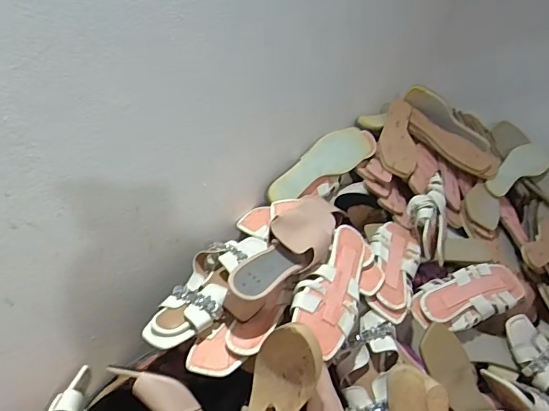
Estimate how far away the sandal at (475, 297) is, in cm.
83.0
